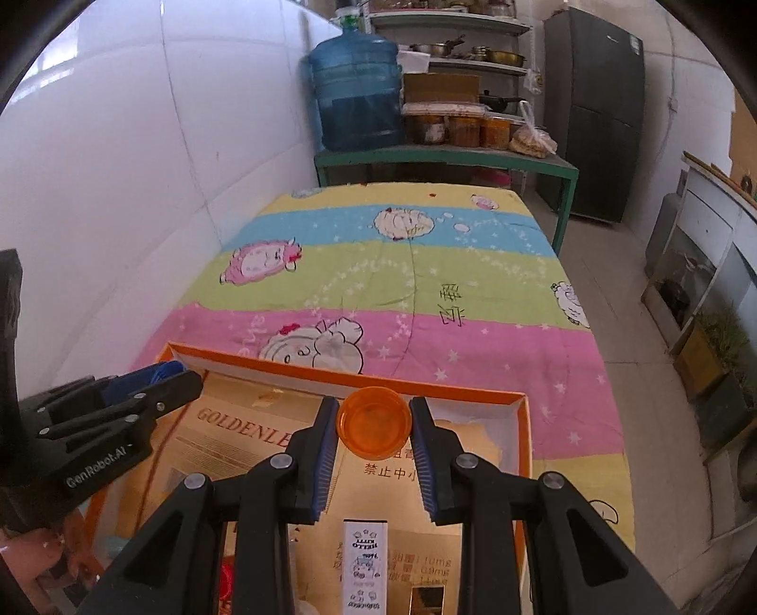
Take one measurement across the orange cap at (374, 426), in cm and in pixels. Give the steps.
Physical size: about 3.1 cm
Endpoints: (374, 386), (374, 461)
Size in pixels = 461 - 386 = 75 px
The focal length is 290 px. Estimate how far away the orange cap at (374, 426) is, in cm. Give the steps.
Depth = focal length * physical size / size in pixels = 290 * 3.1 / 75 = 12.0 cm
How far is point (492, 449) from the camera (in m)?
0.17
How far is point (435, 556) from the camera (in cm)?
13.0
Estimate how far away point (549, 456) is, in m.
0.17
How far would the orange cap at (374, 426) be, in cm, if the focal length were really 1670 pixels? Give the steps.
Depth = focal length * physical size / size in pixels = 1670 * 3.1 / 75 = 69.0 cm
